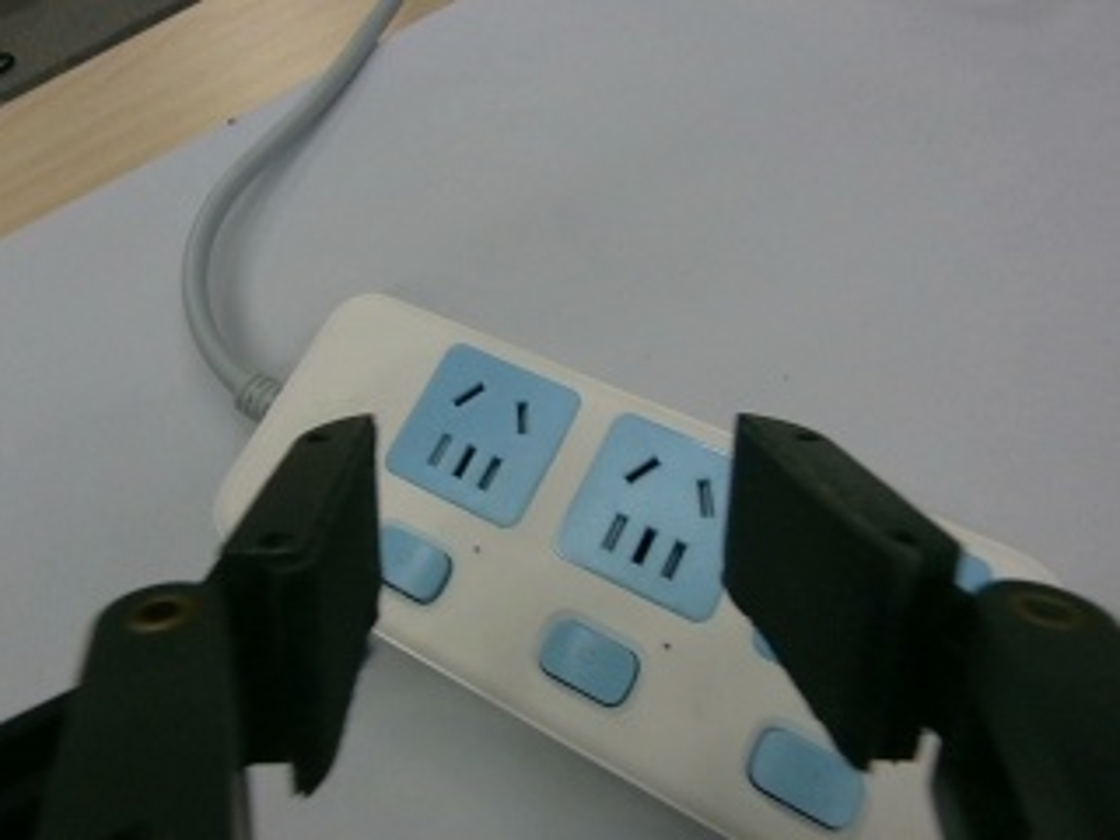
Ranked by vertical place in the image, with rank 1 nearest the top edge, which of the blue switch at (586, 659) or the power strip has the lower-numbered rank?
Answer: the power strip
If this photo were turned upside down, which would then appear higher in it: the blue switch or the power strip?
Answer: the blue switch
